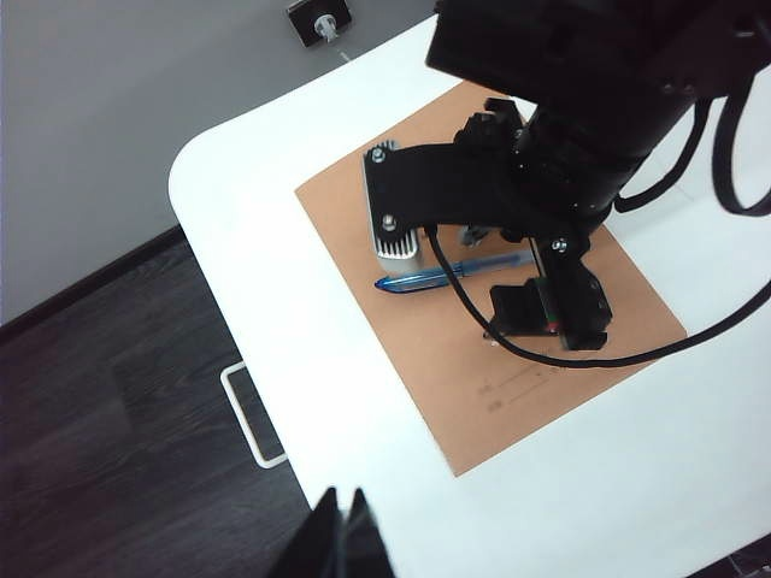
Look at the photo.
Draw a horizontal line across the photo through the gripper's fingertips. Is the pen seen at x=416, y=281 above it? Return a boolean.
True.
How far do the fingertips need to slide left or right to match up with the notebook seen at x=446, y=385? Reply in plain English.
From here, 1.7 inches to the right.
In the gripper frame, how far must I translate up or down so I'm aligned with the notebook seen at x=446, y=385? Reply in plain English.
Go 6.7 inches down.
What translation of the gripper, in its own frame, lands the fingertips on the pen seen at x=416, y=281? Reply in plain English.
The gripper should go 0.8 inches to the right, 4.3 inches down and 11.4 inches forward.
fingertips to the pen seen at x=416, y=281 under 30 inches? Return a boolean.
True
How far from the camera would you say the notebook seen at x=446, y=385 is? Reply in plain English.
Around 15.4 inches.
